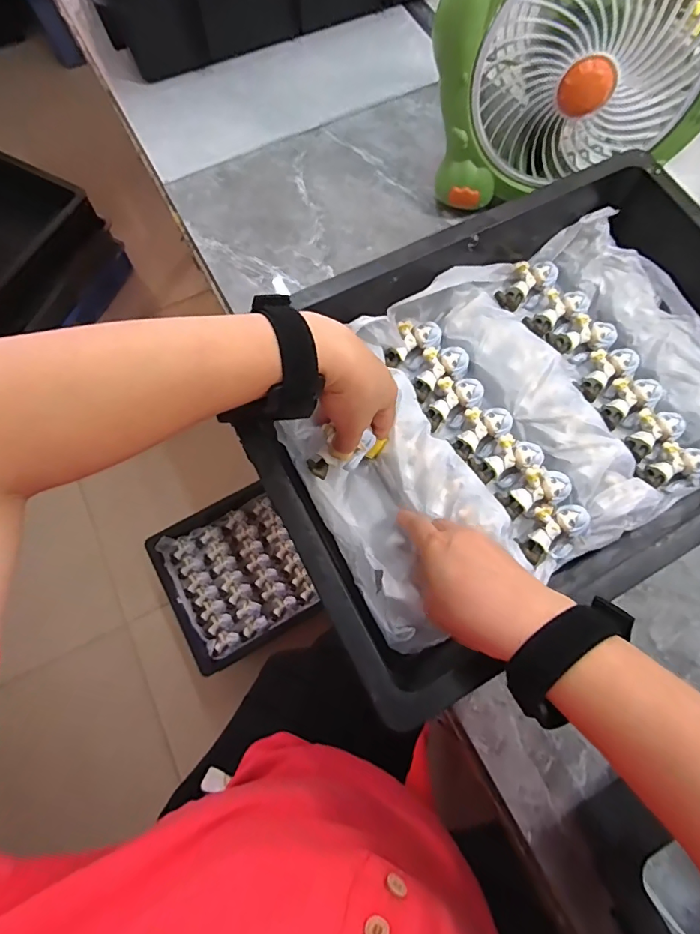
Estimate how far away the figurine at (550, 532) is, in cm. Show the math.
Edge pixels: (522, 552), (584, 508)
Physical span ≈ 6.1 cm
Span in the image = √((584 - 522)² + (552 - 508)²) = 76 px
Focal length ≈ 460 px
Depth = focal length · physical span / span in the image = 460 · 6.1 / 76 = 36.9 cm
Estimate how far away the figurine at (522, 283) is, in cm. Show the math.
Edge pixels: (496, 301), (552, 262)
Physical span ≈ 6.5 cm
Span in the image = √((552 - 496)² + (301 - 262)²) = 68 px
Depth = focal length · physical span / span in the image = 460 · 6.5 / 68 = 44.0 cm
